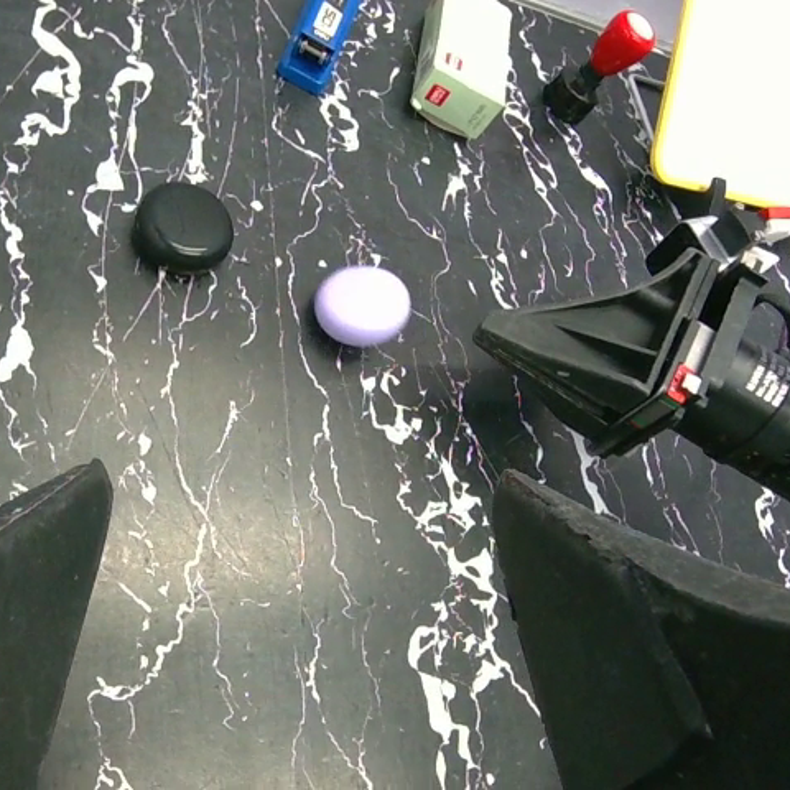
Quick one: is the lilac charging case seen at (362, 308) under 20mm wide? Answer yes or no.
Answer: no
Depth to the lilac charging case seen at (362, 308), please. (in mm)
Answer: 328mm
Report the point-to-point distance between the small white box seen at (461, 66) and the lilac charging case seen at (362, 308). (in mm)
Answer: 204mm
